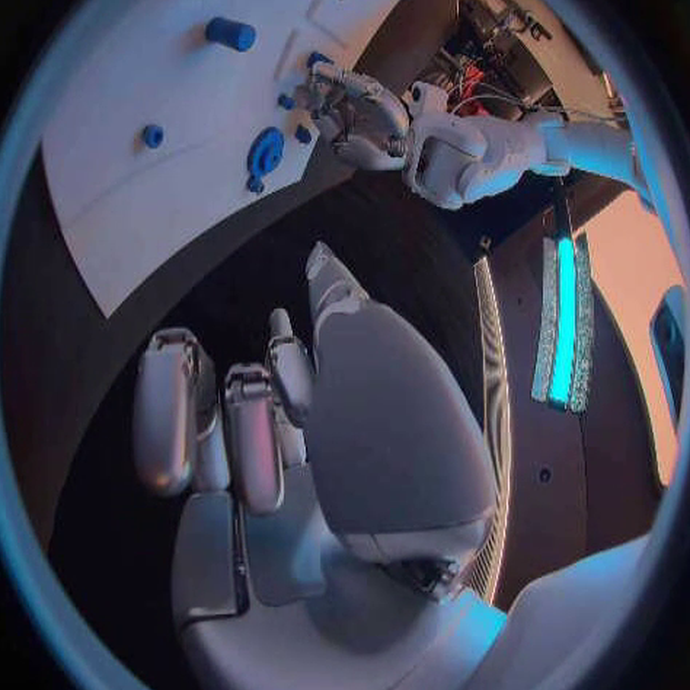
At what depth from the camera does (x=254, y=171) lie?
0.201 metres

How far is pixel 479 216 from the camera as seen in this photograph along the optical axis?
2.301 m

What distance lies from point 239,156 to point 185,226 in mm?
92

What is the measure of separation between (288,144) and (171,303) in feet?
0.873

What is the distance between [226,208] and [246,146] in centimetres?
7.8

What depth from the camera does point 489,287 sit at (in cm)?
210.8

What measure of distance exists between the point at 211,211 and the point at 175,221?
57mm

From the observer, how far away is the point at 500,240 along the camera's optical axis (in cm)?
229.9

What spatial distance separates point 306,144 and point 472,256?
10.845 ft

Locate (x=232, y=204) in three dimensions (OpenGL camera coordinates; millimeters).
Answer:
(-158, 160, -222)

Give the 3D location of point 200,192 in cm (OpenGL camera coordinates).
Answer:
(-15.9, 13.6, -15.5)

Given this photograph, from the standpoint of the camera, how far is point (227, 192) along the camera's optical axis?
199mm

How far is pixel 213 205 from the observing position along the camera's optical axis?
190 millimetres

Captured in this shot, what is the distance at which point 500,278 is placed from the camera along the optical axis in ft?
6.669

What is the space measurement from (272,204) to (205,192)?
0.201 metres

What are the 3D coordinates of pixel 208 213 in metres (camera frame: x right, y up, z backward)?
(-0.171, 0.134, -0.190)

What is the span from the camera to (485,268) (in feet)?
7.800

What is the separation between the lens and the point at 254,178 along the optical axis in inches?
8.53
